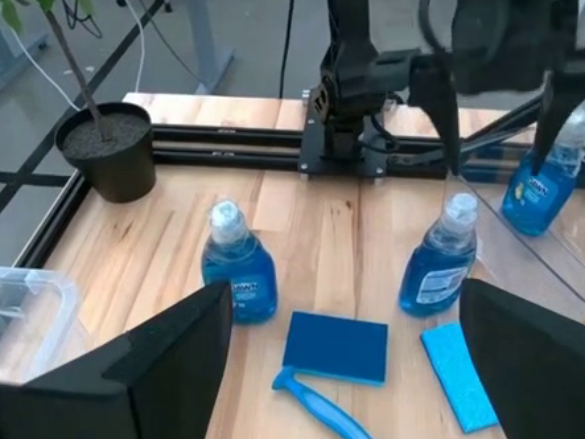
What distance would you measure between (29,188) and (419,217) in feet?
6.111

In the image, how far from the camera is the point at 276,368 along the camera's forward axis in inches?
17.40

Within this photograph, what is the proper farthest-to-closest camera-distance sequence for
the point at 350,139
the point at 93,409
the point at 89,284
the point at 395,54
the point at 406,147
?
the point at 406,147
the point at 350,139
the point at 89,284
the point at 395,54
the point at 93,409

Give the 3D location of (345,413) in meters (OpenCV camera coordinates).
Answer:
(0.049, 0.178, 0.388)

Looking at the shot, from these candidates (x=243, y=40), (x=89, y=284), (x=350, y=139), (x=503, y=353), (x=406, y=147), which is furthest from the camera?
(x=243, y=40)

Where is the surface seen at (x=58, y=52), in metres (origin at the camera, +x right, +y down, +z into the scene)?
(-1.431, -1.025, 2.689)

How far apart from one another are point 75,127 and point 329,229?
14.38 inches

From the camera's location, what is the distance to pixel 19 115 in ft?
7.450

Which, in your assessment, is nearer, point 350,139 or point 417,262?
point 417,262

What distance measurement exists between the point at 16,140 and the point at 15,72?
26.22 inches

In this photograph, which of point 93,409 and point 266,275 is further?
point 266,275

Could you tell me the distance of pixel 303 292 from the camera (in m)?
0.501

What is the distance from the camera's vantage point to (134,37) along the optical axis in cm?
278.7

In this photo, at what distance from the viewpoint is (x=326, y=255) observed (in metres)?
0.535

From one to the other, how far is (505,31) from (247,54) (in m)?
2.558

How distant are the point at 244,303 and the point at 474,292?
1.206 ft

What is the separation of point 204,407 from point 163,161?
0.616 m

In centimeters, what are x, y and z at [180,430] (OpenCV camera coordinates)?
(-2.0, 3.7, 7.5)

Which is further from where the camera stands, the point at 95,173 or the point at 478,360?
the point at 95,173

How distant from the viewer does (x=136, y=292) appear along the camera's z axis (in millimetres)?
511

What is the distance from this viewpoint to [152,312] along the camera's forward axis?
0.493m

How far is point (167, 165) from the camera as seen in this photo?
662 mm

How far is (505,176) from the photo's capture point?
0.540 meters
